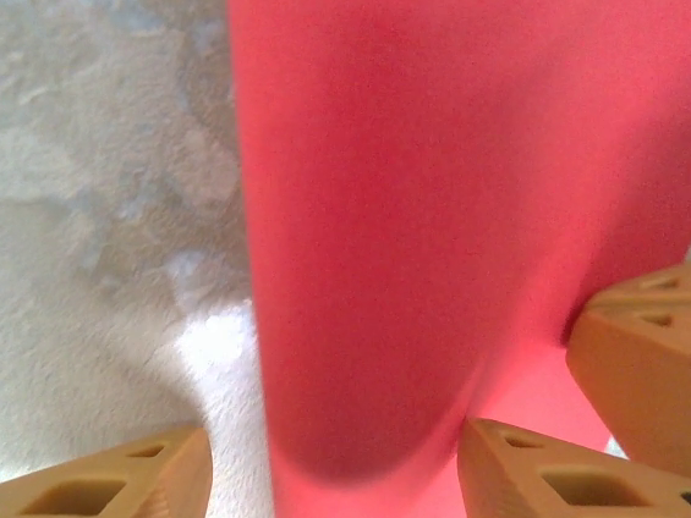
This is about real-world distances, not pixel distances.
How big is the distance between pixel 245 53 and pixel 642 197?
74 millimetres

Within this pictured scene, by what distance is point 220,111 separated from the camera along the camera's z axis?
0.065m

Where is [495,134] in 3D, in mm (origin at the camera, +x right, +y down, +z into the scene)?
(23, -19, 74)

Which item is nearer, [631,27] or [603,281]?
[631,27]

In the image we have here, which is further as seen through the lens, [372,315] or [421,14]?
[372,315]

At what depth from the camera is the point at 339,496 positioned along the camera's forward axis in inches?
4.16

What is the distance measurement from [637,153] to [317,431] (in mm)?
78

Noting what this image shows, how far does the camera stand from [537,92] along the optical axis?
73 mm

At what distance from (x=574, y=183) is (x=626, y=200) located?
0.013 meters

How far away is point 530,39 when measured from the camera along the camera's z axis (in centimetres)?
6.8

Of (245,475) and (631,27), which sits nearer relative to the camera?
(631,27)

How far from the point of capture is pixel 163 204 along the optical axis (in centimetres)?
6.9

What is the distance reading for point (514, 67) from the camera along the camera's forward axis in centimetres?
7.0

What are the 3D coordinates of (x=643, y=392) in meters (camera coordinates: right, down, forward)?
(0.051, 0.023, 0.082)

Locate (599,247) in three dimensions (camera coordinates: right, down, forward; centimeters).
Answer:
(4.7, -0.2, 9.0)

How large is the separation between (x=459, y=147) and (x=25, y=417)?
0.088 metres

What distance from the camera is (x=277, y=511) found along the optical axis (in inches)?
4.32

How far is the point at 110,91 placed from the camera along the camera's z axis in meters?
0.060

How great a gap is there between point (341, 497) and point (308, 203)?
0.233 feet

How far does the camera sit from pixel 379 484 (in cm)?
10.6
